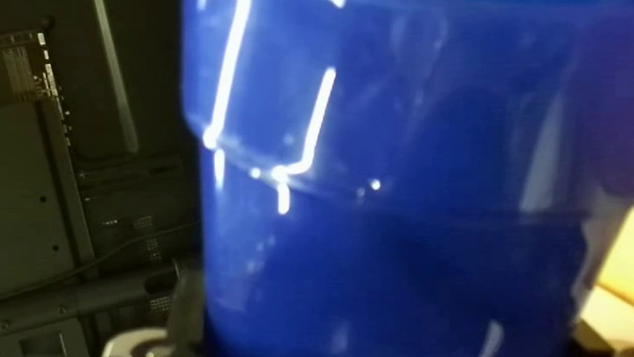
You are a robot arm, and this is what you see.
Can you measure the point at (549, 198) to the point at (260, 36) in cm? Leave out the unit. 4.5
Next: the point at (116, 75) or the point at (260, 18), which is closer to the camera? point at (260, 18)
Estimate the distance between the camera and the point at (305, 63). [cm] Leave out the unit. 8.5
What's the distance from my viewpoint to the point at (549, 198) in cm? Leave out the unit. 9.1
